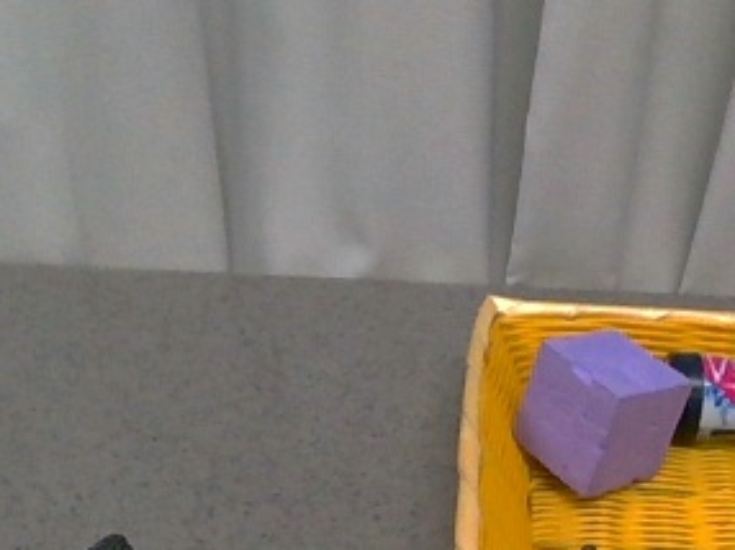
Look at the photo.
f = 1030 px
Depth of the point at x=191, y=98 from the viewer in centimetres? Format: JSON
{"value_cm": 69.0}
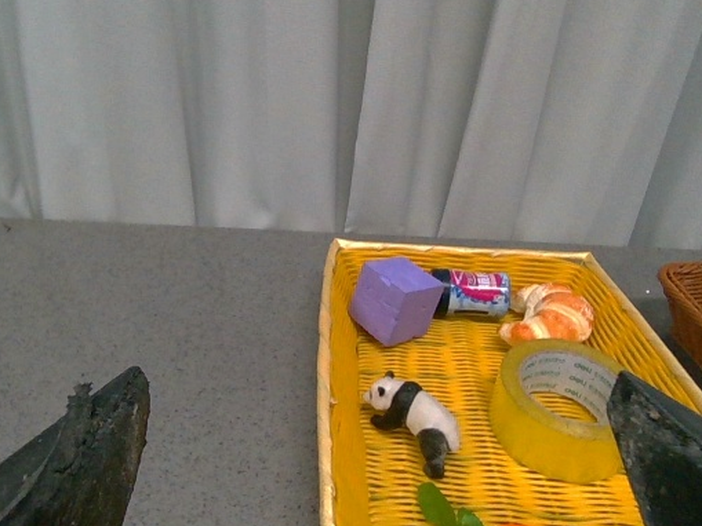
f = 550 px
Depth of the point at x=124, y=386 from the viewer in centimetres? Format: JSON
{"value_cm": 8.7}
